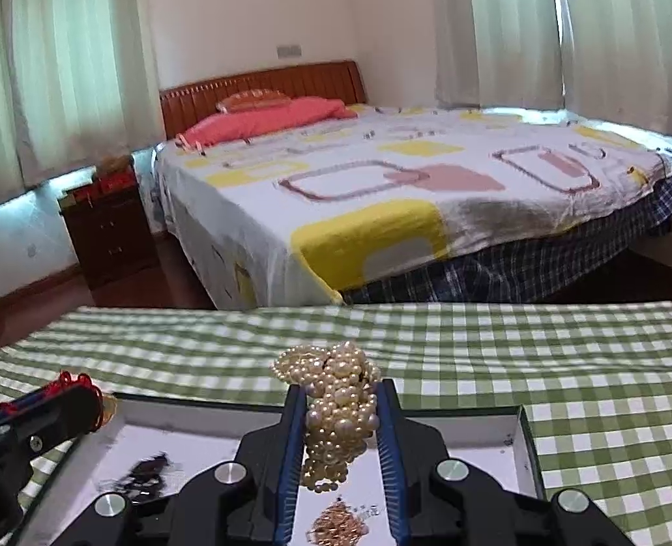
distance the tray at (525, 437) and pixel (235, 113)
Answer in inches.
84.7 inches
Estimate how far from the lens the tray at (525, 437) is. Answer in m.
The depth is 0.215 metres.
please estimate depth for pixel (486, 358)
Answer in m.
That's 0.356 metres.
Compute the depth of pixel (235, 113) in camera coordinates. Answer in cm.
201.1 centimetres, roughly.
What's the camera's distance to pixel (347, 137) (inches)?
The camera is 51.9 inches from pixel (347, 137).
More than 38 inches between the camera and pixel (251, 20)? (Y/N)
Y
